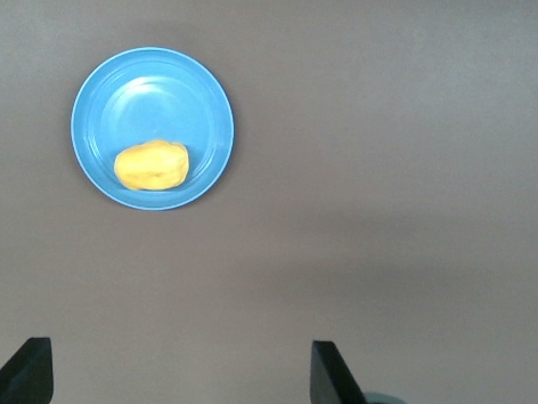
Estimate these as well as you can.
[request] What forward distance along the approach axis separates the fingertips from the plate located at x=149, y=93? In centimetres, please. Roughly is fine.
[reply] 40 cm along the approach axis.
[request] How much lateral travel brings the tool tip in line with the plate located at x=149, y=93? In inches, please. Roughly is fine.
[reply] Something like 3 in to the left.
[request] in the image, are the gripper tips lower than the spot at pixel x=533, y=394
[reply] No.
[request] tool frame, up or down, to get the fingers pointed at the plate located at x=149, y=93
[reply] It's up.
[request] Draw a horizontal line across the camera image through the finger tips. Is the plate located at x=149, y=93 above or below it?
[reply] In the camera image, the plate located at x=149, y=93 is above the finger tips.
